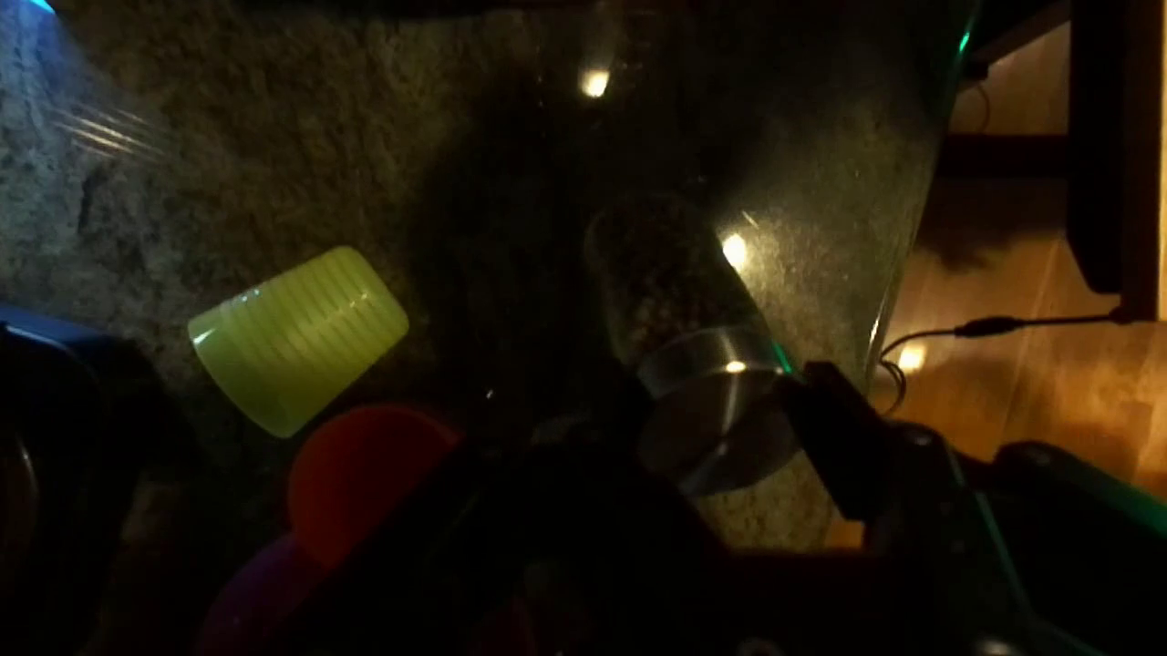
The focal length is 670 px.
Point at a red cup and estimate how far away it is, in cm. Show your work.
Pixel: (378, 447)
Edge pixels: (293, 533), (414, 409)
Size in pixels = √((414 − 293)² + (533 − 409)²) = 173 px
True size ≈ 7.4 cm
Depth = focal length × true size / size in pixels = 670 × 7.4 / 173 = 28.7 cm
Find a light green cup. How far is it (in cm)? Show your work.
Pixel: (289, 340)
Edge pixels: (223, 391), (377, 275)
Size in pixels = √((377 − 223)² + (391 − 275)²) = 193 px
True size ≈ 9.6 cm
Depth = focal length × true size / size in pixels = 670 × 9.6 / 193 = 33.3 cm
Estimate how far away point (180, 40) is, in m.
0.38
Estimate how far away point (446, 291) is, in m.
0.39
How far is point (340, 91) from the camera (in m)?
0.39
